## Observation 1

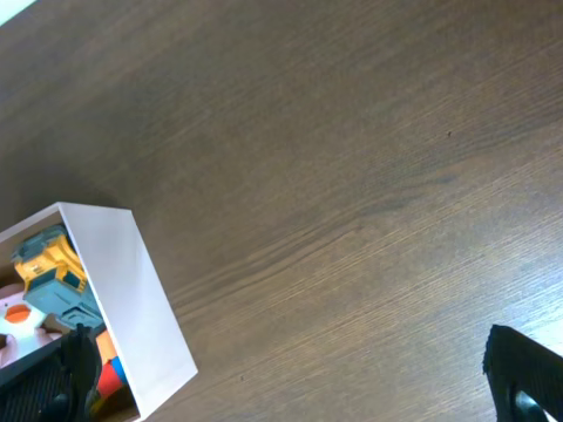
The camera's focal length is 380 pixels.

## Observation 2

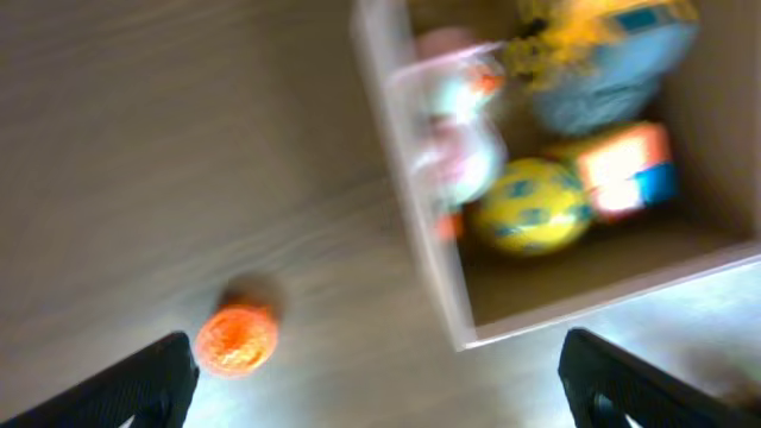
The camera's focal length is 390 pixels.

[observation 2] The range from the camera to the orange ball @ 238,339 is 11.0 in.
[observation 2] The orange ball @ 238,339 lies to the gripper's left.
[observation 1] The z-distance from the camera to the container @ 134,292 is 13.6 in.
